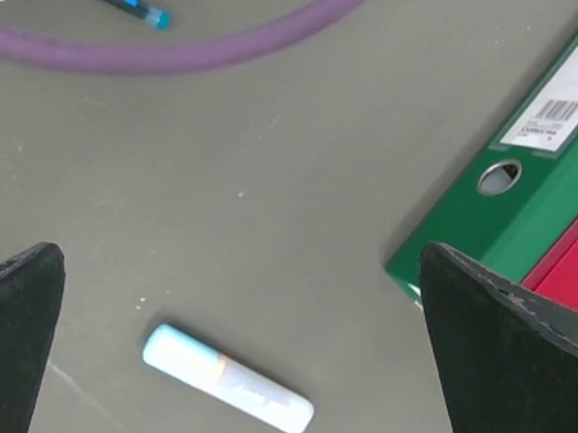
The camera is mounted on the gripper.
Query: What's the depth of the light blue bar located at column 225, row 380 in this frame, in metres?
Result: 0.353 m
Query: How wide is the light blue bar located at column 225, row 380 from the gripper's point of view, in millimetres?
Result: 24 mm
